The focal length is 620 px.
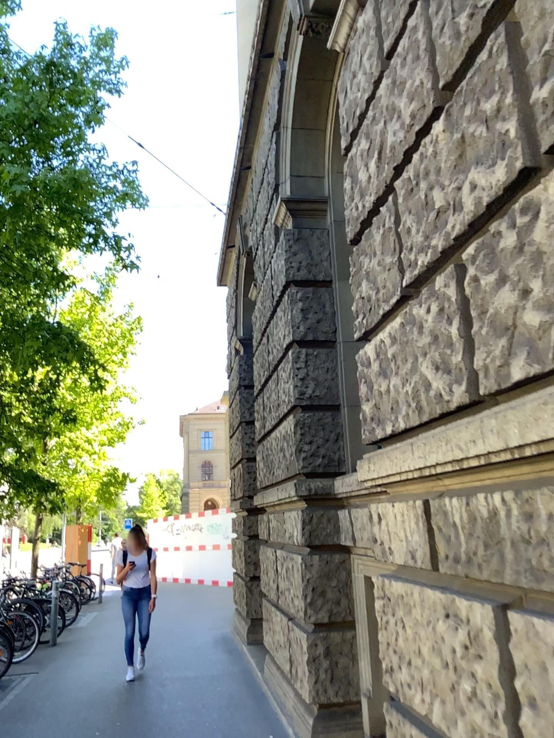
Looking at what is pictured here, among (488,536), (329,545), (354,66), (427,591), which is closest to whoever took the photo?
(488,536)

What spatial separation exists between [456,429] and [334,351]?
2.91 metres

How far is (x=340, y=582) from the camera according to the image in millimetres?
4363

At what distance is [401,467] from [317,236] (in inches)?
119

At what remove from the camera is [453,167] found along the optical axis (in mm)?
1926

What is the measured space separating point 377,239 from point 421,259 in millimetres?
491

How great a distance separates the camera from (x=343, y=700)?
4.24m

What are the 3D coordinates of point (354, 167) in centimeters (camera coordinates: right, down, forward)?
(37, -97, 297)

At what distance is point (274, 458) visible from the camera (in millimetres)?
4832

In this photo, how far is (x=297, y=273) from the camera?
4879 mm

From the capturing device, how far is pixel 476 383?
1.78 meters

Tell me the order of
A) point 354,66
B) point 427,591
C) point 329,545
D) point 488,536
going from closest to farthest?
point 488,536
point 427,591
point 354,66
point 329,545

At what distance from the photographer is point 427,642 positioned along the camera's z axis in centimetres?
213

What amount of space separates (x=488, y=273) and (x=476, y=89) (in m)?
0.55

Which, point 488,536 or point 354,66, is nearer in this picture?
point 488,536

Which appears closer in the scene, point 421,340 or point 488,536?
point 488,536

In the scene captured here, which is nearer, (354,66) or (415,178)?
(415,178)

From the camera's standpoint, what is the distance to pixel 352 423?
14.8ft

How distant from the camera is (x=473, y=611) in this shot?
1.80 metres

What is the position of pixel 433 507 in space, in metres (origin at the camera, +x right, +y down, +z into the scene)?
(0.53, 0.48, 2.09)

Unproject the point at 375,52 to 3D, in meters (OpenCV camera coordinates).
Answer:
(0.42, -1.36, 2.64)

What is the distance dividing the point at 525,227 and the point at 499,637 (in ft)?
3.55

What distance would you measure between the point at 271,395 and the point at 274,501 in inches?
33.1
